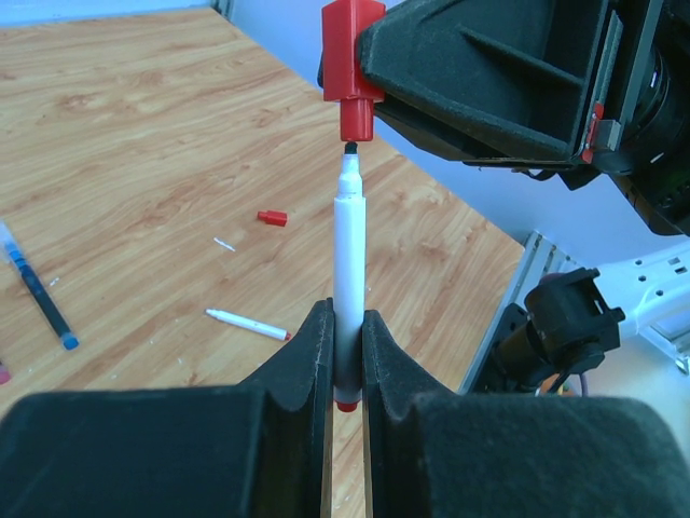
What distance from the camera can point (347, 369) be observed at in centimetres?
12.8

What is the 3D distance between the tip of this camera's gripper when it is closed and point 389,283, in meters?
0.371

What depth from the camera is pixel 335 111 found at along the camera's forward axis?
28.18 inches

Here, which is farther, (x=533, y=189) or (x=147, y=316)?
(x=533, y=189)

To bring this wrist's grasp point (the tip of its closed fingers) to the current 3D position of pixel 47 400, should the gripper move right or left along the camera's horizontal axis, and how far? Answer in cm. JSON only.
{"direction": "left", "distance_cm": 2.4}

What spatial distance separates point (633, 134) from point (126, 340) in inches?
14.93

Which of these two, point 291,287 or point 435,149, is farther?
point 291,287

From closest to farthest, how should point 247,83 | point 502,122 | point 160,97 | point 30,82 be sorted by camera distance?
1. point 502,122
2. point 30,82
3. point 160,97
4. point 247,83

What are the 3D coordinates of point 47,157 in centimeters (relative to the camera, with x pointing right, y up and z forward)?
(-31.5, 11.0, 43.2)

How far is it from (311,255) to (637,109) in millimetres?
362

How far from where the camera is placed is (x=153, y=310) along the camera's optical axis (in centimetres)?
37.8

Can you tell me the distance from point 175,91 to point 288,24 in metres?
0.301

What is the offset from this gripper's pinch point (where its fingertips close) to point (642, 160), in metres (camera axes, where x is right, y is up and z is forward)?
(0.152, 0.072, 0.068)

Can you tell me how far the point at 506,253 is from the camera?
657 millimetres

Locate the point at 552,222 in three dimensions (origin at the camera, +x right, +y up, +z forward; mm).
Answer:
(342, 68, 713)

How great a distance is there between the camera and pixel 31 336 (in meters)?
0.326

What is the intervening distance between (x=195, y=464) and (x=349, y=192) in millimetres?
90

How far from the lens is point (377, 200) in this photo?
0.610m

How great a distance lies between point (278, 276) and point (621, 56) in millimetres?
368

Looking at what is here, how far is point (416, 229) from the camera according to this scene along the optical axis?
604mm

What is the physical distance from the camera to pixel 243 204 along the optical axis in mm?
499

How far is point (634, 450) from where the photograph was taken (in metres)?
0.031

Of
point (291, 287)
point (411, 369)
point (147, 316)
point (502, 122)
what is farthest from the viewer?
point (291, 287)

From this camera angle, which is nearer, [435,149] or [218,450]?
[218,450]

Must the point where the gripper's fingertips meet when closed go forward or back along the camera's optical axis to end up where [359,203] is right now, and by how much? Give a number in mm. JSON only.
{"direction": "back", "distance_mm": 35}

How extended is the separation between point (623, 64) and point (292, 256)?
0.381 meters

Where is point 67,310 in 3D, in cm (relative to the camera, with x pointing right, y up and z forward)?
(-23.8, -4.0, 34.8)
